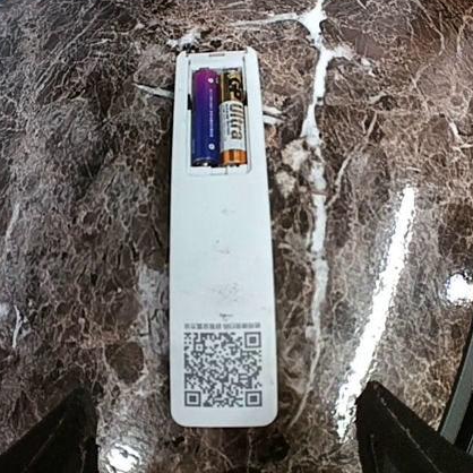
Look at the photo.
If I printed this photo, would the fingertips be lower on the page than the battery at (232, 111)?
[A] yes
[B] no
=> A
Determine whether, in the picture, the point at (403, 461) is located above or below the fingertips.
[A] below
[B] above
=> A
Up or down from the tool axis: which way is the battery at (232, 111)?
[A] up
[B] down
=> A
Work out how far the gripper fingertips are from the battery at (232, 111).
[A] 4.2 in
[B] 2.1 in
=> A
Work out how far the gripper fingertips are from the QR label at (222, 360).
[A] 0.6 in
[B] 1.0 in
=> B
